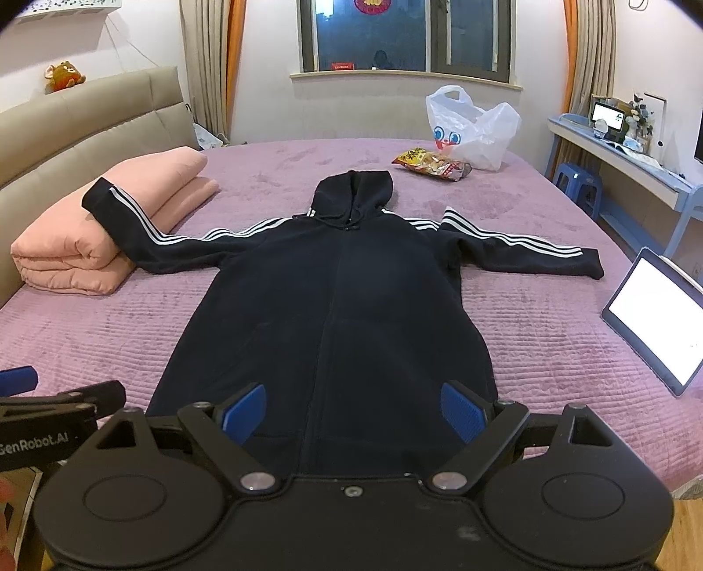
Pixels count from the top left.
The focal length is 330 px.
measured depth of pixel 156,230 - 72 cm.
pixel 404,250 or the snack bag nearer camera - Pixel 404,250.
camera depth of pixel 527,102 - 183 cm.
